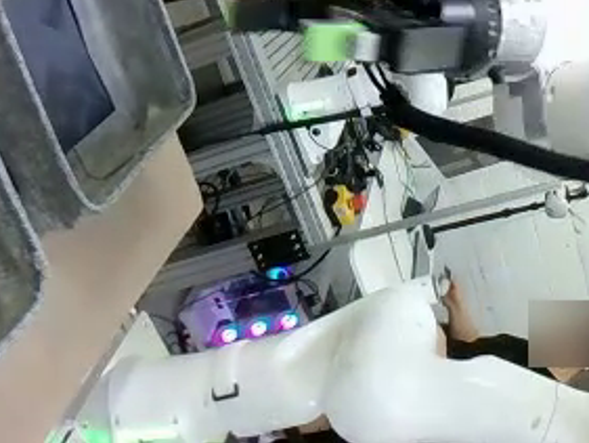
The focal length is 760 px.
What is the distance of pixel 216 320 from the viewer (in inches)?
108.82

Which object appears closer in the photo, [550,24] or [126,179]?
[550,24]

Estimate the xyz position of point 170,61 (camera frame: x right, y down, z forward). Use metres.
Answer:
(-0.138, -0.173, 0.817)

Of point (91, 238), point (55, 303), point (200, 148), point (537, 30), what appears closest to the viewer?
point (537, 30)

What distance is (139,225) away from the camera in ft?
2.709

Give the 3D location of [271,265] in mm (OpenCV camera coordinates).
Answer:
(-66, 122, 2132)

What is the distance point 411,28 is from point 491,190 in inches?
109.99

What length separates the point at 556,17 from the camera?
544 millimetres

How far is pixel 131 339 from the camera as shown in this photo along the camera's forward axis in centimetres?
99.5

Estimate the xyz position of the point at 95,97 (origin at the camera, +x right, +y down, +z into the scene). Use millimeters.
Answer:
(-212, -130, 782)

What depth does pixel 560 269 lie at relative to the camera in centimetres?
351.6

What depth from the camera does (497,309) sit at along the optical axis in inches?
145.11

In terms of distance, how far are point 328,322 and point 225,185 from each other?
151.2cm

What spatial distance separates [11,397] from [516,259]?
3252 mm

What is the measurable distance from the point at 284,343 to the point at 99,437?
0.822 ft

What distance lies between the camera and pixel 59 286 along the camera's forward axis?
2.188 ft

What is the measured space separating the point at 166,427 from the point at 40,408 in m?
0.297

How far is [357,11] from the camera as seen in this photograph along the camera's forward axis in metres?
0.465

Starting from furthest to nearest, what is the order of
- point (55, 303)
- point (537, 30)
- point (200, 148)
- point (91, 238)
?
point (200, 148) > point (91, 238) > point (55, 303) > point (537, 30)

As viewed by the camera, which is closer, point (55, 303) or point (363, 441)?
point (55, 303)

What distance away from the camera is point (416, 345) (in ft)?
2.573

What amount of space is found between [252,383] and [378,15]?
1.678 ft
